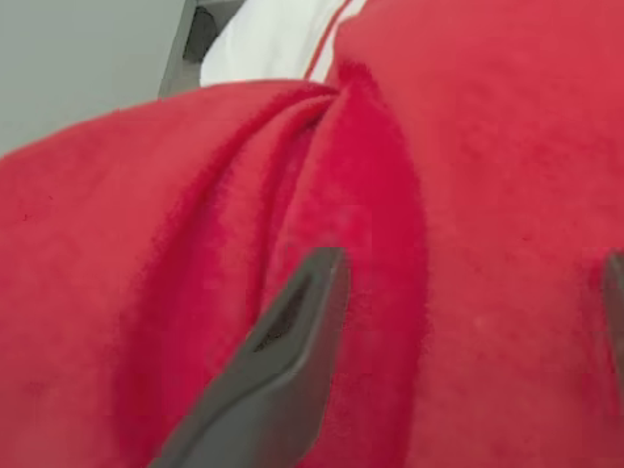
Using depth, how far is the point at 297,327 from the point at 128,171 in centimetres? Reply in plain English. Around 4.3 cm.
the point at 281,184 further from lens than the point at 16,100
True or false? false
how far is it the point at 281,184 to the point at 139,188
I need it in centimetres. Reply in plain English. approx 2.3 cm
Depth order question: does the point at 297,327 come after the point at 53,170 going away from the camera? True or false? false
